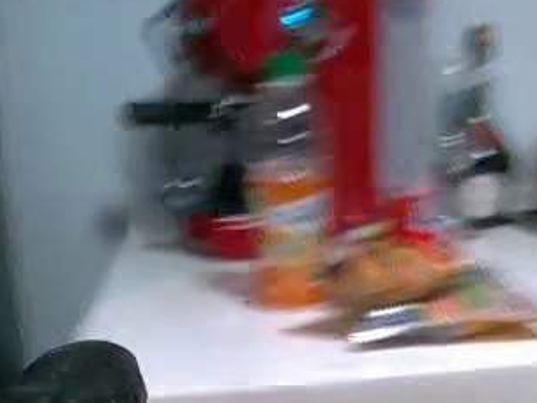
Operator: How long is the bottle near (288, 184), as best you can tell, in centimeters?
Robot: ~17.8 centimeters
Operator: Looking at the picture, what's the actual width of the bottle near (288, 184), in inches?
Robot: ~2.2 inches
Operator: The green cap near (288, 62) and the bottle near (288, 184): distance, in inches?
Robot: ~3.4 inches
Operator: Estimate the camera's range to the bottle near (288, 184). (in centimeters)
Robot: ~49.6 centimeters
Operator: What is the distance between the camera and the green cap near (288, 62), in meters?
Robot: ~0.500 meters
